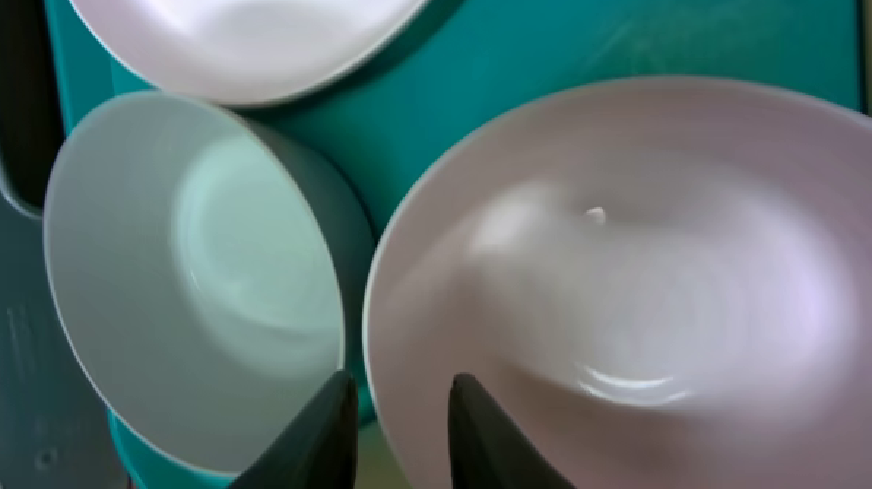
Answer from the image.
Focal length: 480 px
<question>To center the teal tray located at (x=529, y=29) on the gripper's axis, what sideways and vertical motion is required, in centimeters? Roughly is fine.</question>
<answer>4 cm to the right; 7 cm up</answer>
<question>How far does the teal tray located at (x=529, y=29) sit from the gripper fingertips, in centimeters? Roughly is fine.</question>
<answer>10 cm</answer>
